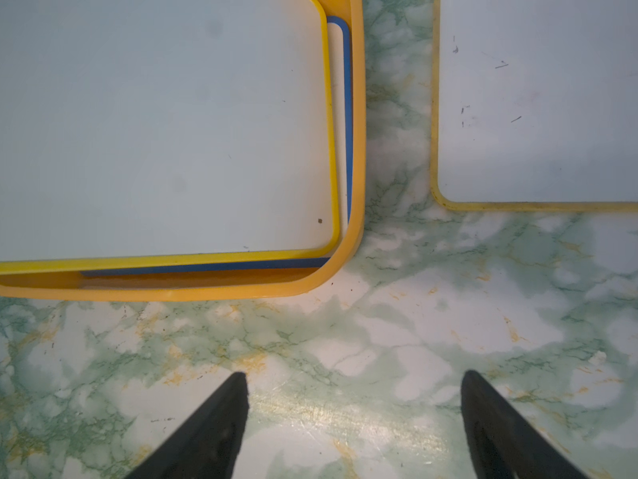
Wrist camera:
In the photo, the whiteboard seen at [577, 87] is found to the right of the gripper.
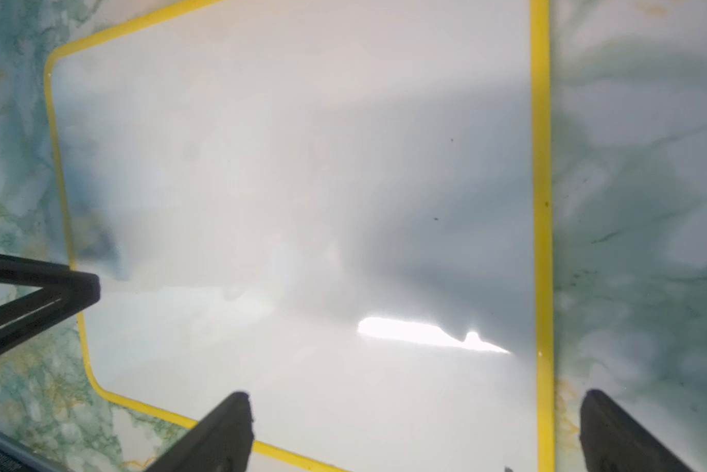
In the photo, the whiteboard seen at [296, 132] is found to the left of the gripper.
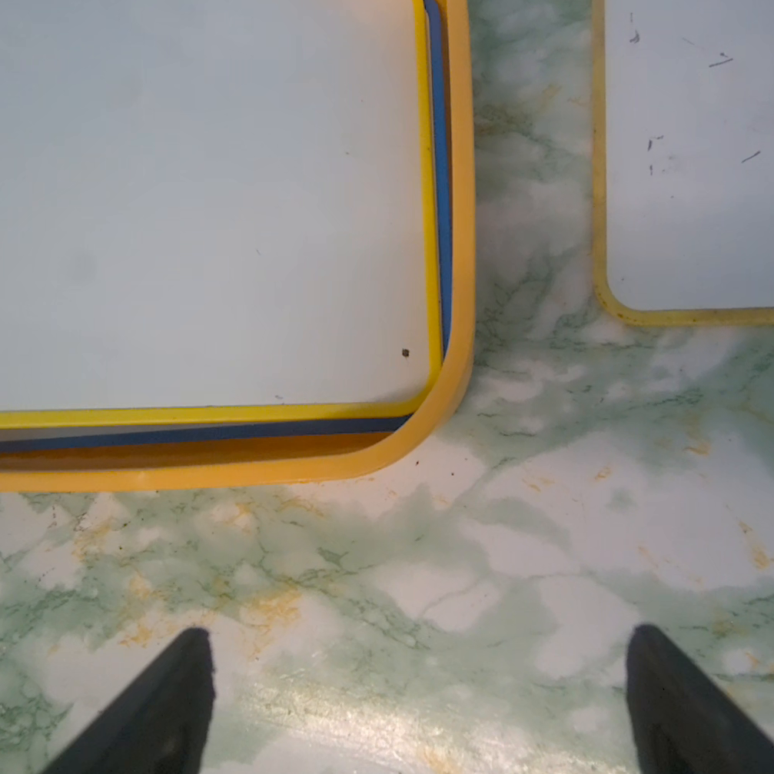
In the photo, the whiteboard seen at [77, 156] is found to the left of the gripper.
